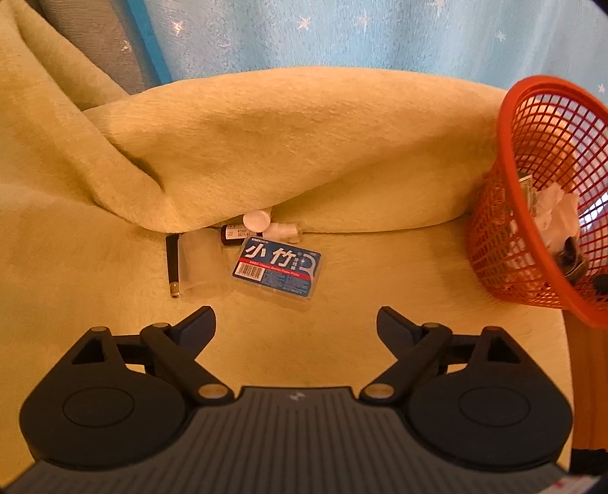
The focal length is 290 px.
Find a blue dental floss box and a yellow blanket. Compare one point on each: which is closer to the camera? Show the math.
Blue dental floss box: at (277, 269), depth ≈ 24.6 cm
Yellow blanket: at (342, 160), depth ≈ 20.6 cm
Comparison: 20.6 < 24.6
Answer: yellow blanket
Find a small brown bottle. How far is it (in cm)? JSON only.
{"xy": [233, 234], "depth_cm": 27.7}
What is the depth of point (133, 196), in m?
0.216
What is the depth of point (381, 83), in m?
0.175
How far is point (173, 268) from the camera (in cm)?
26.8
